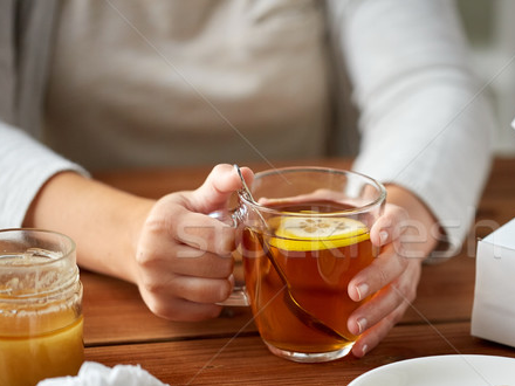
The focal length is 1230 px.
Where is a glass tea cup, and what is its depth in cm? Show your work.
Position in the image: (306, 256)
Opposite edges: (294, 359), (315, 167)
Size in the image = √((315 − 294)² + (359 − 167)²) = 193 px
Physical size ≈ 11.5 cm
Distance from the camera = focal length × physical size / size in the image = 1230 × 11.5 / 193 = 73.3 cm
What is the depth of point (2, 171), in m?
0.876
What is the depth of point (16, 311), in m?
0.685
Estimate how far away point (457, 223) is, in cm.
92.3
